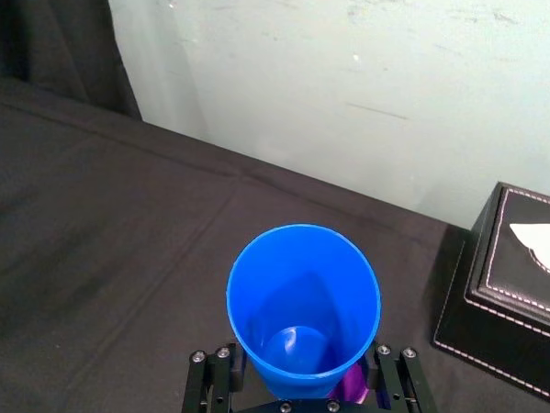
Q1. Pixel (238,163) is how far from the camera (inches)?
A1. It's 19.4 inches away.

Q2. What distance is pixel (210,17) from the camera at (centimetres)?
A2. Pixel (210,17) sits about 70.2 centimetres away.

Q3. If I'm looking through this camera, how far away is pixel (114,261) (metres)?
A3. Approximately 0.392 metres.

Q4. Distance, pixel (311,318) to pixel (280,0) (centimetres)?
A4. Roughly 57.9 centimetres.

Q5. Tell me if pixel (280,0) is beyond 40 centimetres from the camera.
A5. Yes.

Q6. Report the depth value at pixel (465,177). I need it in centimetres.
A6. That's 64.3 centimetres.

